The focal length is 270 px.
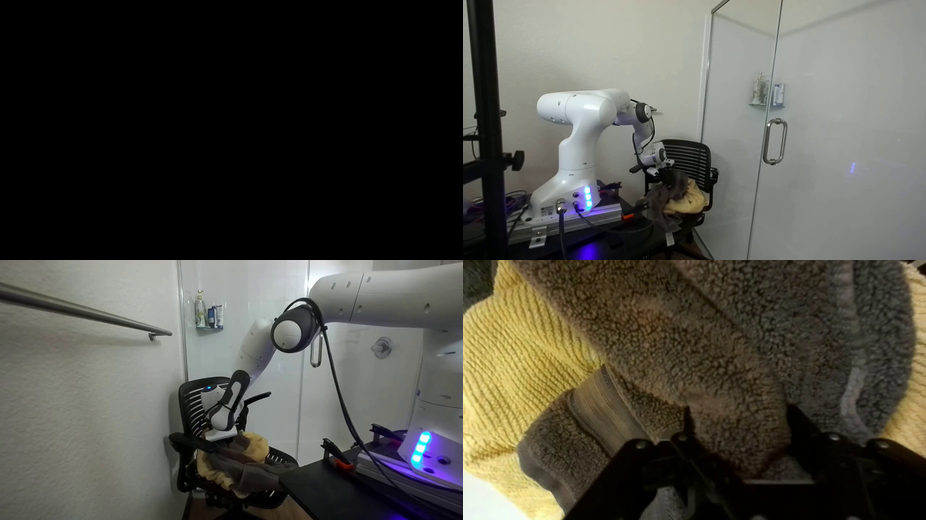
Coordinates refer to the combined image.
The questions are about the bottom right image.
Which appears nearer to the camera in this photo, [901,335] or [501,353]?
[901,335]

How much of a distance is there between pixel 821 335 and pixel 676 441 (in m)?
0.09

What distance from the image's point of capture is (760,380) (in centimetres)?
14.1

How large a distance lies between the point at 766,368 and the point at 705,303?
4.9 centimetres

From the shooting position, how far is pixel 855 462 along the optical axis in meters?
0.10

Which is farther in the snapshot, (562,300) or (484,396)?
(484,396)

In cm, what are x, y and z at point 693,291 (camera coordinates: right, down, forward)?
(-0.1, -5.4, 14.4)

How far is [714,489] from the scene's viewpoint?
0.277ft

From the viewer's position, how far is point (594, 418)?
0.19m

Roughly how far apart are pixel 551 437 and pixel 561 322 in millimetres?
87

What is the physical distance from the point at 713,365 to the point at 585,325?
0.249 feet

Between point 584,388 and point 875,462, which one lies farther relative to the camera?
point 584,388

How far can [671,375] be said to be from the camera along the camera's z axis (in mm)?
148

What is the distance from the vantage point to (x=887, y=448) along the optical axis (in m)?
0.11

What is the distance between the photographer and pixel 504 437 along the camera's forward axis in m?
0.24

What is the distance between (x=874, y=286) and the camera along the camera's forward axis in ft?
0.42

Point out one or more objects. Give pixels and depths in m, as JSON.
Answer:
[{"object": "yellow towel", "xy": [524, 350], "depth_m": 0.212}, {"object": "brown cloth", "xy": [666, 343], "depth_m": 0.147}]

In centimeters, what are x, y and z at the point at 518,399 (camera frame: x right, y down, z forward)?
(-15.1, 0.6, 22.8)
